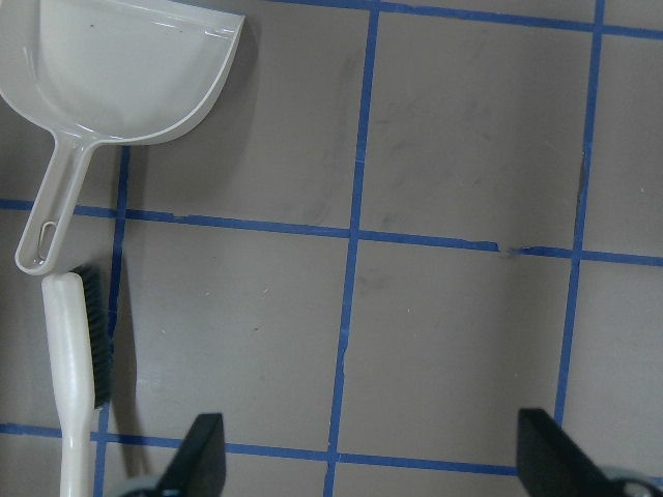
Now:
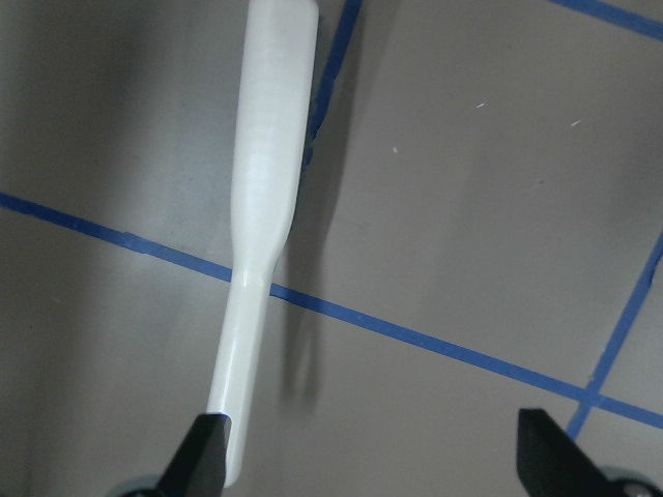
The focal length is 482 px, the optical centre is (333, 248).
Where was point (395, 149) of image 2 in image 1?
[163, 331]
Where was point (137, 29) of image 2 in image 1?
out of view
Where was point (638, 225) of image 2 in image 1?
[323, 340]
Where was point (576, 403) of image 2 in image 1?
[325, 462]
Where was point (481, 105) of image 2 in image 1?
[207, 294]
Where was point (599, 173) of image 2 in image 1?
[289, 316]
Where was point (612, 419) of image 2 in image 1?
[353, 467]
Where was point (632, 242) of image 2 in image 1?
[323, 351]
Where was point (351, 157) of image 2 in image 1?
[138, 342]
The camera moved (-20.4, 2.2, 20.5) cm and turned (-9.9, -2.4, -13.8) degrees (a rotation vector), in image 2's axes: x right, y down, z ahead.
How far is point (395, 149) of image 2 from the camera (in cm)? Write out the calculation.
In image 1: (163, 331)
Lens distortion: small
Without the rotation = (163, 331) rotated by (9.9, 2.4, 13.8) degrees = (182, 208)
Shift in x = 182 − 395 = -213 px
Pixels from centre = 182 − 333 = -151 px
Depth = (focal length × move right − pixels from centre × move ahead) / shift = (482 × (-20.4) − (-151) × 20.5) / (-213) = (-9832.8 − (-3095.5)) / (-213) = -6737.3 / (-213) = 31.6 cm
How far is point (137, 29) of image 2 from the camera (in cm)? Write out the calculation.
In image 1: out of view, so can't triangulate
Depth ≈ 30.7 cm
